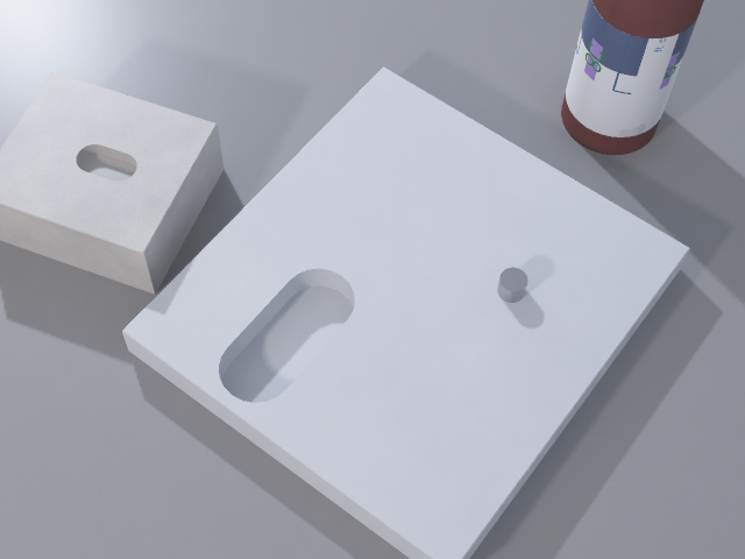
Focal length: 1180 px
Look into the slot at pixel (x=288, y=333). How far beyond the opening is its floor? Approx. 0.6 inches.
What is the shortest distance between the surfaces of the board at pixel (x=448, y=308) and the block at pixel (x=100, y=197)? Approx. 0.4 inches.
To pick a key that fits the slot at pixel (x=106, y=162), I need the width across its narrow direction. Approx. 0.6 inches.
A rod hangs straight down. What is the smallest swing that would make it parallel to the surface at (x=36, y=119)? Approx. 90 deg.
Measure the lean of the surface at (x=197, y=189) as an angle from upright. Approx. 0 deg.
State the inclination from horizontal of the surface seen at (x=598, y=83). Approx. 90 deg.
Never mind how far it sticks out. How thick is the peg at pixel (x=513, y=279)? Approx. 0.5 inches.
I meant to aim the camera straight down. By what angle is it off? Approx. 31 deg.
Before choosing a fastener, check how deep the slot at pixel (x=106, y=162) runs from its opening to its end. Approx. 0.3 inches.
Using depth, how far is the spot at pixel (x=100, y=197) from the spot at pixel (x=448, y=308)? Approx. 6.5 inches.
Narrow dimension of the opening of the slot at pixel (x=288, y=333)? Approx. 1.3 inches.
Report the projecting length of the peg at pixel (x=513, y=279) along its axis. Approx. 0.4 inches.
